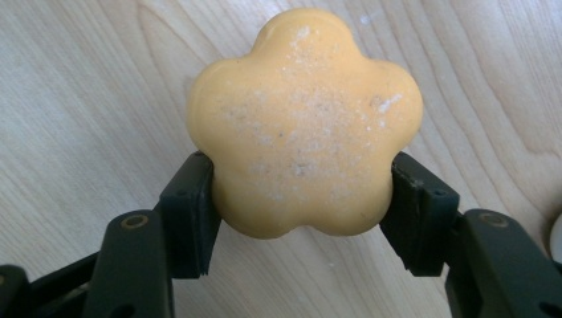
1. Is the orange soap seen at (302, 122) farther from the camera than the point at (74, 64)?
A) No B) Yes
A)
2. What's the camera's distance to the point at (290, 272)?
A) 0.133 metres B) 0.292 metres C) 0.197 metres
A)
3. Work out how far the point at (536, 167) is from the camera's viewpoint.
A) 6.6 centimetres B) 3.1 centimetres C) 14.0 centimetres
C)
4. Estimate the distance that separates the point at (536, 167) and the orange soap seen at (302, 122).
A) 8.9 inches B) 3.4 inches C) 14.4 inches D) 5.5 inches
D)
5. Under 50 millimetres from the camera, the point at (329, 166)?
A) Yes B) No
B)
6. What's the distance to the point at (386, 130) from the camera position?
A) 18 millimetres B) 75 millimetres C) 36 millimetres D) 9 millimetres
B)
